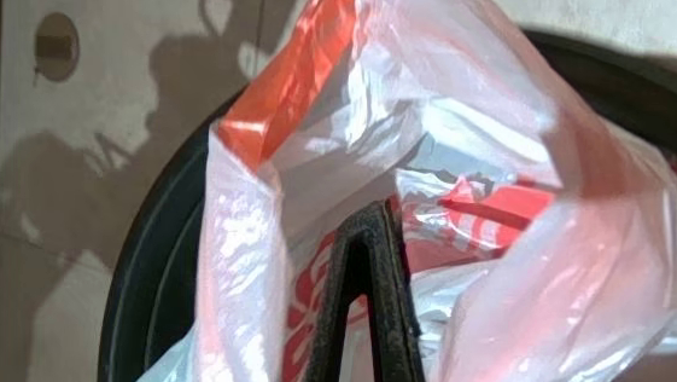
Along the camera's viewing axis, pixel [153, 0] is 24 in out.
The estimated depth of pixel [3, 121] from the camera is 29 in.
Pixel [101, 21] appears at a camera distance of 26 in.
